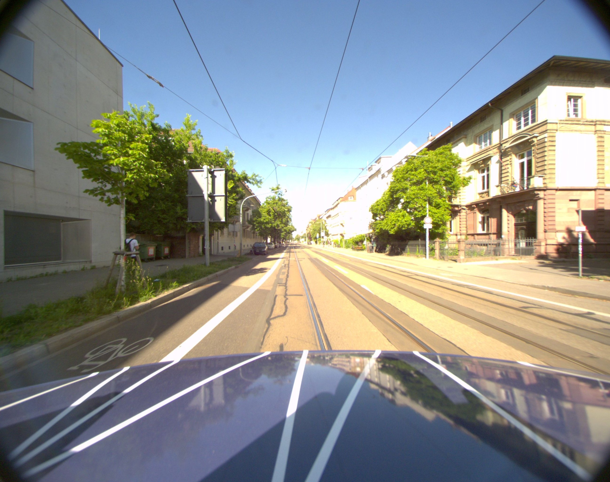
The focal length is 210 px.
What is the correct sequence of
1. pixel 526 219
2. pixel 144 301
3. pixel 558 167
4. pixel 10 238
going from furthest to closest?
1. pixel 526 219
2. pixel 558 167
3. pixel 10 238
4. pixel 144 301

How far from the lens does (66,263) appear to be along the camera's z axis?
399 inches

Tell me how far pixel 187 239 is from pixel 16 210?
9.97 m

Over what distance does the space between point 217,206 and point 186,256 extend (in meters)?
7.85

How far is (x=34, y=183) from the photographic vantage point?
28.1 feet

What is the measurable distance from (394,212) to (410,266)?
7107mm

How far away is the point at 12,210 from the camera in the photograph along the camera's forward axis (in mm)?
7912

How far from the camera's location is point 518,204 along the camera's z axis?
1635cm

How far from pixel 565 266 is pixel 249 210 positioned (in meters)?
38.8

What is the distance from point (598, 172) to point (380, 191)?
93.1 ft

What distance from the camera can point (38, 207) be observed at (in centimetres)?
872

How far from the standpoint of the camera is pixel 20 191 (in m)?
8.13

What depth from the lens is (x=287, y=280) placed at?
30.0ft

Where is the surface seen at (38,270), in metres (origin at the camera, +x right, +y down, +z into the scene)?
(-10.87, 1.11, 8.68)

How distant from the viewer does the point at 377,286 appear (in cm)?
813

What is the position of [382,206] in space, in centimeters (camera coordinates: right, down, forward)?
(770, -373, 2164)

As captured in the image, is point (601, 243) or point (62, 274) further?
point (601, 243)

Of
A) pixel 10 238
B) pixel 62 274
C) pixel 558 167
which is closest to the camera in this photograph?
pixel 10 238

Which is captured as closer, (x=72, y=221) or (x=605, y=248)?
(x=72, y=221)

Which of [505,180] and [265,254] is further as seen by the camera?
[265,254]

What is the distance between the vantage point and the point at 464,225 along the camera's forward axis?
69.9 ft

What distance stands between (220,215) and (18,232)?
7.63 metres

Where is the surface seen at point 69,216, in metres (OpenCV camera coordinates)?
(-10.94, -1.26, 9.92)
